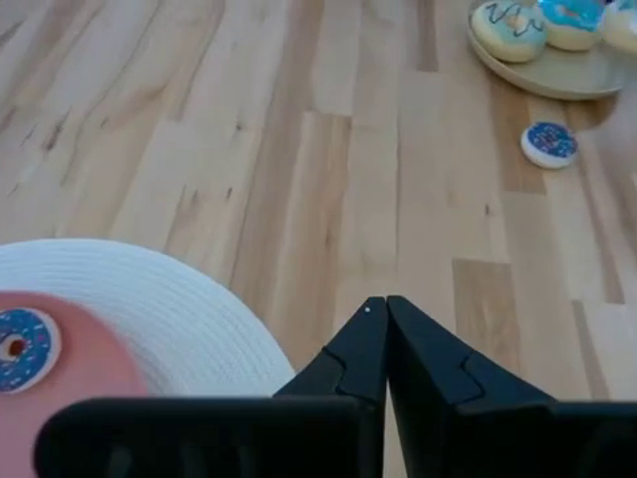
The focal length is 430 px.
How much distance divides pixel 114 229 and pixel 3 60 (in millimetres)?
249

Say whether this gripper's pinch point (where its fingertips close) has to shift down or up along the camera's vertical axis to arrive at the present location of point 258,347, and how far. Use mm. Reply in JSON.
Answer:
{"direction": "down", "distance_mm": 51}

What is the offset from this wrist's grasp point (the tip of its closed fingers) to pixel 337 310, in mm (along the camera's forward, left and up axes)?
(196, 4, -30)

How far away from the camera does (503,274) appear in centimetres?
32.1

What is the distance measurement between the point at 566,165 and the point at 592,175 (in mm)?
31

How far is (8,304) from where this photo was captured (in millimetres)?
271

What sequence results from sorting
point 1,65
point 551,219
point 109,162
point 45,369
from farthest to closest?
point 1,65 > point 109,162 > point 551,219 > point 45,369

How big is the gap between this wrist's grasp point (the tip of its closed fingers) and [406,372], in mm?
28

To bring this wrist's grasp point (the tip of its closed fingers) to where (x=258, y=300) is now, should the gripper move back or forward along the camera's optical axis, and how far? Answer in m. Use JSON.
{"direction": "forward", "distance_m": 0.199}

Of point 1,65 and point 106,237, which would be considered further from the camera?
point 1,65

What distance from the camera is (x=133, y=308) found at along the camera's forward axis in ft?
0.983

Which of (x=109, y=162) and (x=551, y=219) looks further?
(x=109, y=162)

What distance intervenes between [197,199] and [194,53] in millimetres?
191

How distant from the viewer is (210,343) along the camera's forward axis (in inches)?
11.32

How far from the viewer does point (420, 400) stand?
7.3cm

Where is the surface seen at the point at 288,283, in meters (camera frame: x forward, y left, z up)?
(0.315, 0.021, -0.032)

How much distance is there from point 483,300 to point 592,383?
8.9 cm

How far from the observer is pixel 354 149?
0.387 meters

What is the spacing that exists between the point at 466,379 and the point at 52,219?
0.359 meters

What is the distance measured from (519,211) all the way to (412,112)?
0.142 metres

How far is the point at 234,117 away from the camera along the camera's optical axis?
1.328 feet

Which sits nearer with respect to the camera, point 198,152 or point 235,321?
point 235,321

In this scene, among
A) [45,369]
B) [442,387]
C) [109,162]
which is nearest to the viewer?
[442,387]

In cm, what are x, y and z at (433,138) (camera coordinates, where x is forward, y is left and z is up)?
(39.7, -10.8, 9.4)

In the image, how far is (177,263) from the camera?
0.319 m

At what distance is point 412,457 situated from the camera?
0.263 feet

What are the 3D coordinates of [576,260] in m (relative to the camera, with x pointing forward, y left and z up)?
(0.328, -0.206, -0.017)
